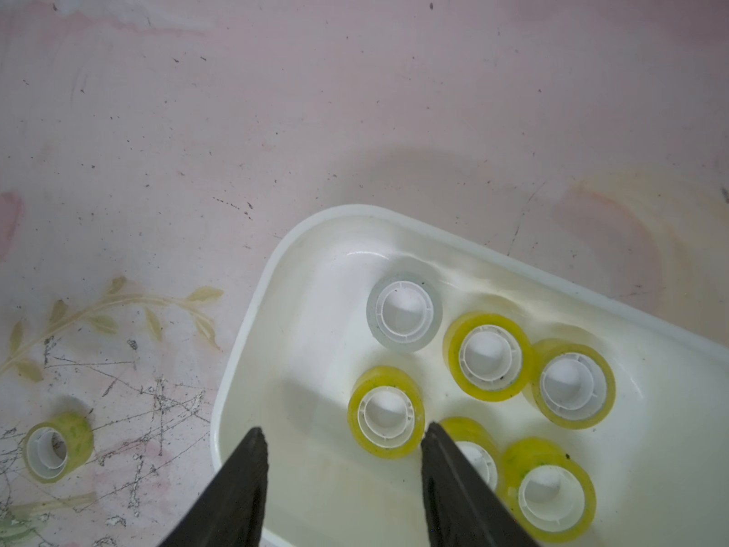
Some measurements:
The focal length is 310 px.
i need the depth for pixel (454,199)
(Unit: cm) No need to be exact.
21 cm

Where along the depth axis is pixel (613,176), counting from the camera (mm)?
210 mm

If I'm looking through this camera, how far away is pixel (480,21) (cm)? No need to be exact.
22 cm

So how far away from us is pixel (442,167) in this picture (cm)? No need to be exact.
21 cm

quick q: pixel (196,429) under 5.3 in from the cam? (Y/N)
N

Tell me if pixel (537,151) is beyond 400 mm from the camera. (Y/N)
N

